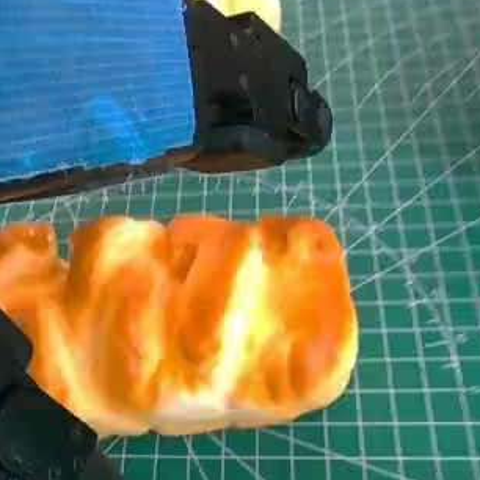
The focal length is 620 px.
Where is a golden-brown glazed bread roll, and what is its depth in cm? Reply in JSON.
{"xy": [193, 325], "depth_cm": 15.1}
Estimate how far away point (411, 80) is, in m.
0.247
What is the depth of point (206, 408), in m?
0.157
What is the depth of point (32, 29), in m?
0.064
